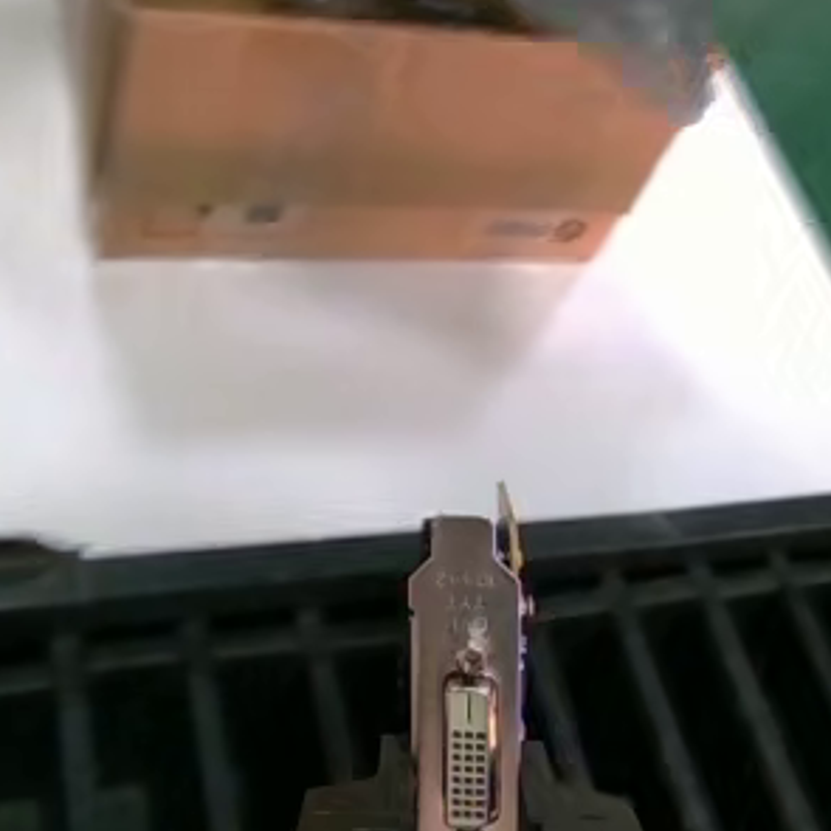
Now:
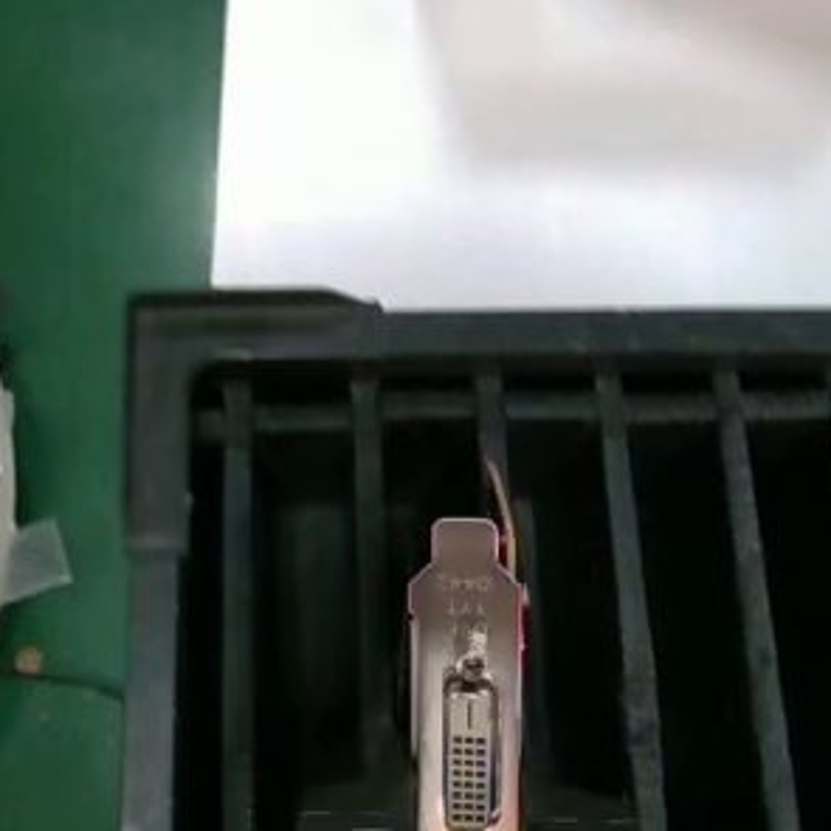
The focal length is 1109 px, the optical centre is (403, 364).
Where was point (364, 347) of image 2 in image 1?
[67, 595]
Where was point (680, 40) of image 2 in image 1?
[339, 323]
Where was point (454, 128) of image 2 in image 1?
[136, 407]
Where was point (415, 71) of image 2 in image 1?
[94, 357]
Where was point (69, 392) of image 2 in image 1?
out of view
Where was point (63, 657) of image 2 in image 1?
out of view
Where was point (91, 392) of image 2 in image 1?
out of view
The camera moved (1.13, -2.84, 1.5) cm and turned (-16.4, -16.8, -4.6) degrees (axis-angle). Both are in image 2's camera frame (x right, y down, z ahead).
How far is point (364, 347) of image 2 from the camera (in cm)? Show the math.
Same point in image 1: (67, 595)
Lens distortion: small
Without the rotation = (67, 595) rotated by (16.4, 16.8, 4.6) degrees = (402, 256)
Parallax in y = 256 - 347 = -91 px
Pixels from centre = 256 - 364 = -108 px
Depth = (focal length * move down - pixels from centre * move ahead) / parallax = (1109 * (-2.84) - (-108) * 1.5) / (-91) = (-3149.56 - (-162)) / (-91) = -2987.56 / (-91) = 32.8 cm
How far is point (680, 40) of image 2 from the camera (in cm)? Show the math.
Same point in image 1: (339, 323)
Lens distortion: small
Without the rotation = (339, 323) rotated by (16.4, 16.8, 4.6) degrees = (694, -7)
Parallax in y = -7 - 40 = -47 px
Pixels from centre = -7 - 364 = -371 px
Depth = (focal length * move down - pixels from centre * move ahead) / parallax = (1109 * (-2.84) - (-371) * 1.5) / (-47) = (-3149.56 - (-556.5)) / (-47) = -2593.06 / (-47) = 55.2 cm
